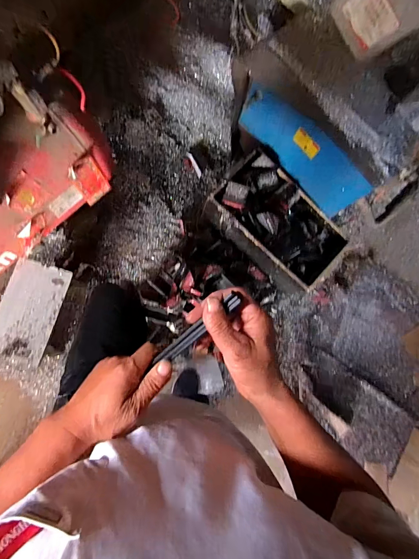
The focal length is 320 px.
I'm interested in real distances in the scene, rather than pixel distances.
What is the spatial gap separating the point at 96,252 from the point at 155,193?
384 mm

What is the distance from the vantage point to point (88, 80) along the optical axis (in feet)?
4.856

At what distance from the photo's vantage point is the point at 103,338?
68.4 centimetres

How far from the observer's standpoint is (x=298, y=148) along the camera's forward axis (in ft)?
3.762

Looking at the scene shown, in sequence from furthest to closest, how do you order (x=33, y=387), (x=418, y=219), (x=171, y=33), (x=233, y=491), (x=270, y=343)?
(x=418, y=219), (x=171, y=33), (x=33, y=387), (x=270, y=343), (x=233, y=491)

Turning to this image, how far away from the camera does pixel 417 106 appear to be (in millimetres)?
804

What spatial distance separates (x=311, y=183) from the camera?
4.060 feet

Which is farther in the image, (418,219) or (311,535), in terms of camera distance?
(418,219)

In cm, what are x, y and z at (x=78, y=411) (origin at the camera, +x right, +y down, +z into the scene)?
(-15.2, 15.3, 37.1)

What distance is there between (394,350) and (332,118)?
1.145 metres

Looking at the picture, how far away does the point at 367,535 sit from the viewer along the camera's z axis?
12.13 inches

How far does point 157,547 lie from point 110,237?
1357 mm

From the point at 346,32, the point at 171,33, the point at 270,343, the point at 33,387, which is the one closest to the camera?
the point at 270,343

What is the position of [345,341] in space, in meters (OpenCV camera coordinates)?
(0.646, 0.295, 1.529)

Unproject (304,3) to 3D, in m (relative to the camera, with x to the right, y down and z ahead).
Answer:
(0.290, -0.841, 0.980)

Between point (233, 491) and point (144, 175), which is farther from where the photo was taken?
point (144, 175)

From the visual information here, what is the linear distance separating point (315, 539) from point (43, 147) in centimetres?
109.1

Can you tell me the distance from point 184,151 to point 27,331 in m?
1.021

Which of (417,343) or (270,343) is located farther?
(417,343)

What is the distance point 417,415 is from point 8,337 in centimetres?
178.5

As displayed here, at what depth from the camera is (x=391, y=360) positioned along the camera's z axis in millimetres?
1533

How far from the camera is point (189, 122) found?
1.517 m

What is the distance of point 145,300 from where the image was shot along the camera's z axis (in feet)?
4.533
